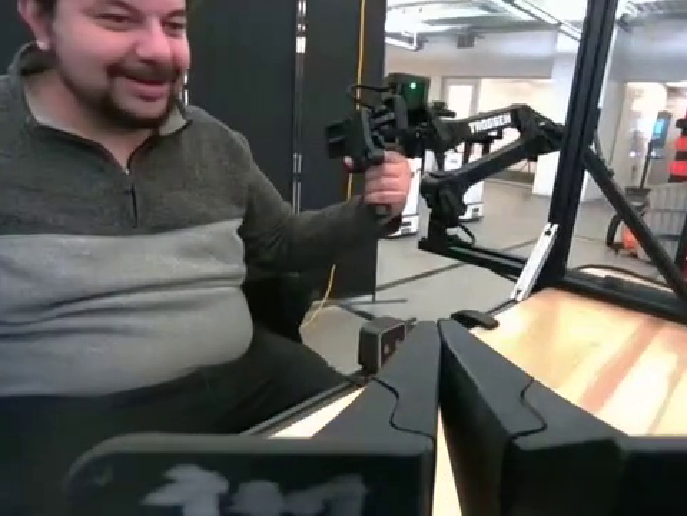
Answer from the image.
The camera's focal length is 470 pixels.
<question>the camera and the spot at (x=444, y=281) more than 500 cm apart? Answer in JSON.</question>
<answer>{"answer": false}</answer>
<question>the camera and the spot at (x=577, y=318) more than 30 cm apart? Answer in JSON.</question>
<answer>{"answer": true}</answer>
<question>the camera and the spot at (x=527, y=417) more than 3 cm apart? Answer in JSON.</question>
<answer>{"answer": true}</answer>
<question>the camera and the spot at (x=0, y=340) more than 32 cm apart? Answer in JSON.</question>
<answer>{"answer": true}</answer>
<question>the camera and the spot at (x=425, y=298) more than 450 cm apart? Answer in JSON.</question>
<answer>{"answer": false}</answer>
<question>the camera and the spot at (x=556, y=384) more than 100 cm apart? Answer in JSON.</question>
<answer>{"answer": false}</answer>
